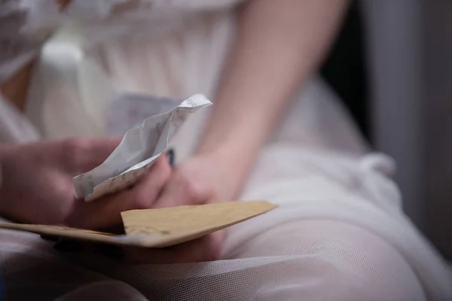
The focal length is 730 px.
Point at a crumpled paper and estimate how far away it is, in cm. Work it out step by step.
Location: (136, 151)
Endpoints: (77, 196), (203, 95)
Apparent size = sqrt((203 - 77)^2 + (196 - 95)^2) = 161 px
True size ≈ 10.5 cm
Depth = focal length * true size / apparent size = 730 * 10.5 / 161 = 47.6 cm
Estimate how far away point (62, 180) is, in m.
0.546
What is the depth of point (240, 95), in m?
0.679
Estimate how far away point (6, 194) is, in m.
0.557
